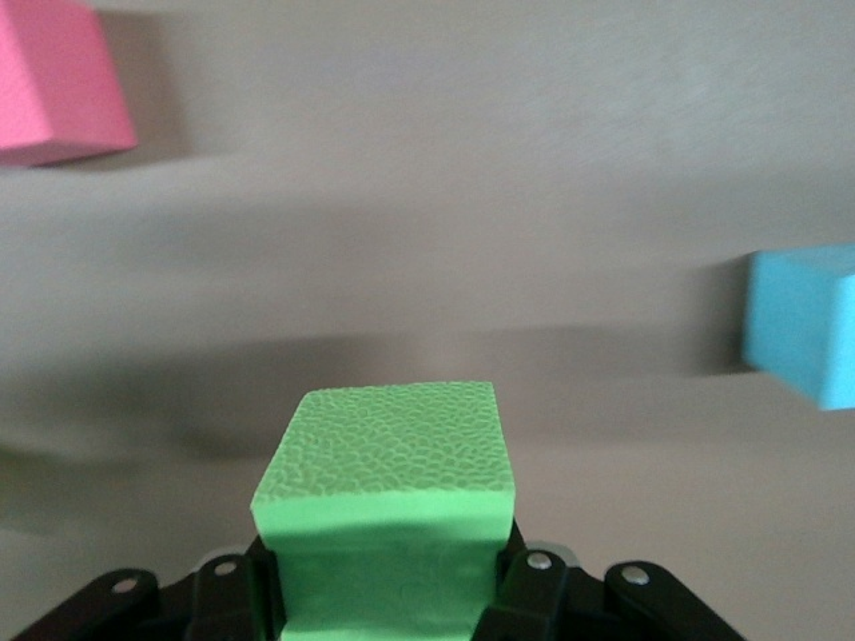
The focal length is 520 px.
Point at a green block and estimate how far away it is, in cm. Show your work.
Pixel: (384, 497)
Endpoints: (251, 511), (512, 511)
Size in the image = 512 - 251 = 261 px
Physical size ~ 5.8 cm
Depth = focal length * physical size / size in the image = 520 * 5.8 / 261 = 11.6 cm
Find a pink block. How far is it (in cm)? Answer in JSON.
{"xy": [63, 110], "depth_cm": 19.1}
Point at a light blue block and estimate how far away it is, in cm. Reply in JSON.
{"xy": [799, 321], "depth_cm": 23.2}
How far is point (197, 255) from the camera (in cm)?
26.3
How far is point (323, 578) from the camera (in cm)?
11.8
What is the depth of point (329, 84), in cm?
23.9
